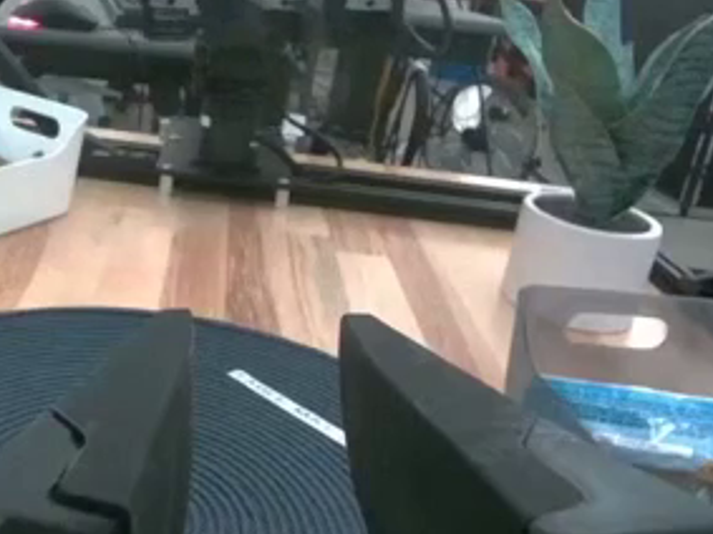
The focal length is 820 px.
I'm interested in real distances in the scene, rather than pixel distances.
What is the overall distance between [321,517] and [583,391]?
0.137 meters

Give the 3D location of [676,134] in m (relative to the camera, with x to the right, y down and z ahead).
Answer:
(0.204, -0.088, 0.577)

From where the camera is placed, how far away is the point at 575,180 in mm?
617

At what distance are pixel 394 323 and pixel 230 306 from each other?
11.1 cm

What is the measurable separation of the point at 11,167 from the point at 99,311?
143 millimetres

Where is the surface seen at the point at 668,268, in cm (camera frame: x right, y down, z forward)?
(24.4, -0.1, 71.9)

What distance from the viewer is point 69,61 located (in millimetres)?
1038

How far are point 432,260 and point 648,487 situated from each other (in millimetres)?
629

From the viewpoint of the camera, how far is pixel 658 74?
1.818ft

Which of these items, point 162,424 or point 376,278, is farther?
point 376,278

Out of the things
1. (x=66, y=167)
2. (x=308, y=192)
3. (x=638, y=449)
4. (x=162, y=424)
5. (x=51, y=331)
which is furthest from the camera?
(x=308, y=192)

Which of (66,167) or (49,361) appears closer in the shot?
(49,361)

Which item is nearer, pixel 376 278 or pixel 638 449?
pixel 638 449

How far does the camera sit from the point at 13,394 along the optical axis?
1.317 ft

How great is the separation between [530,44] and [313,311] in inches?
9.20

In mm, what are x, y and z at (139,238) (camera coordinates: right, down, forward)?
(-168, -22, 622)

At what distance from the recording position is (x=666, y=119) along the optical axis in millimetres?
565

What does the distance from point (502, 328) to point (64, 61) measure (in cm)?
72.4

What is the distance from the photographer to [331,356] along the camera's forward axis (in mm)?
511

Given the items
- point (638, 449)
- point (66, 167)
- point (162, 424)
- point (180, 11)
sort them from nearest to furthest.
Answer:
point (162, 424) → point (638, 449) → point (180, 11) → point (66, 167)

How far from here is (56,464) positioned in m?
0.063

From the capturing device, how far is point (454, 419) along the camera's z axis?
0.079 metres

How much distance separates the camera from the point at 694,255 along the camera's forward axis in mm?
3619
